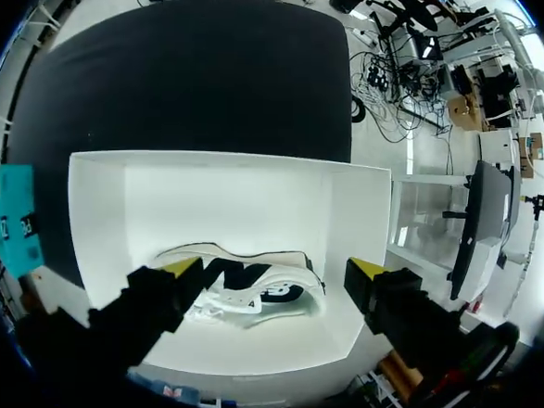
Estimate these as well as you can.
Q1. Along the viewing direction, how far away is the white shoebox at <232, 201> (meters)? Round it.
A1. 0.30

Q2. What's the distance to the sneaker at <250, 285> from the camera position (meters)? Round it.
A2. 0.24

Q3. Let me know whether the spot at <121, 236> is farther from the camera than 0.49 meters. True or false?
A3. false

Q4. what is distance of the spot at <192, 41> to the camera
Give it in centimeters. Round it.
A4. 25

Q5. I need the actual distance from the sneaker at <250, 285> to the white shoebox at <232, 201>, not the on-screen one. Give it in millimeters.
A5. 132

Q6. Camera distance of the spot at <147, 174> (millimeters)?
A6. 273

